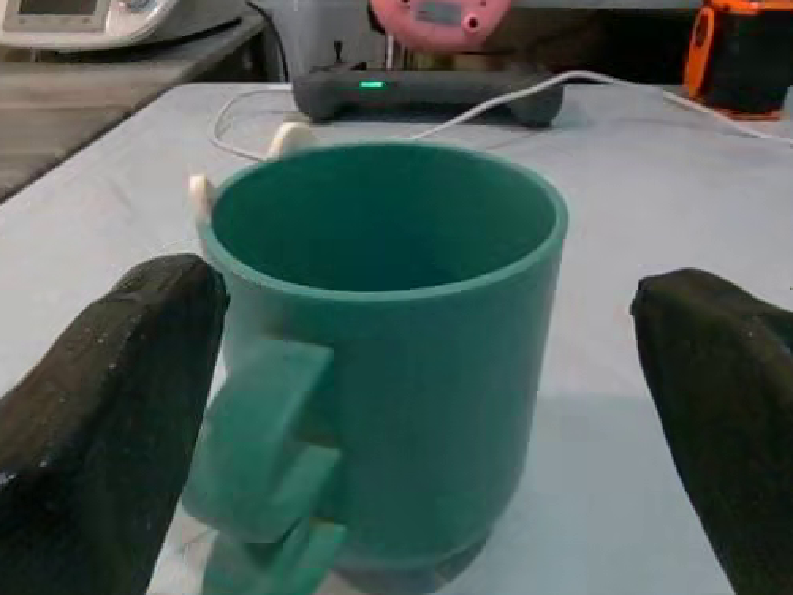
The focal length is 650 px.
A ruler laid along the green cup located at (428, 399) would read about 0.107 metres.
The green cup located at (428, 399) lies at roughly 0.122 metres from the camera.
